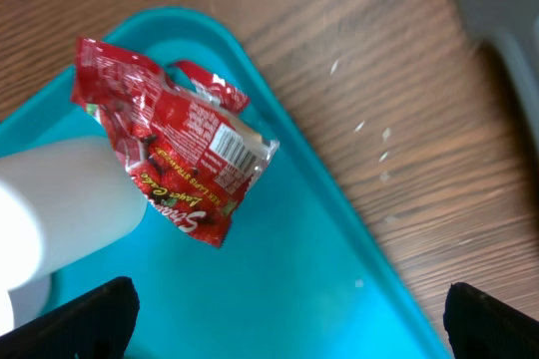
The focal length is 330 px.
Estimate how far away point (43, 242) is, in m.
0.14
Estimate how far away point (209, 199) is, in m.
0.18
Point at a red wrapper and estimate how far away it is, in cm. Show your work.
Pixel: (195, 158)
Endpoints: (76, 81), (253, 184)
Span in the image = sqrt((253 - 76)^2 + (184 - 81)^2) = 205 px
True span: about 11.1 cm
Depth = focal length * true span / span in the image = 330 * 11.1 / 205 = 17.9 cm
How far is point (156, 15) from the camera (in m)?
0.18
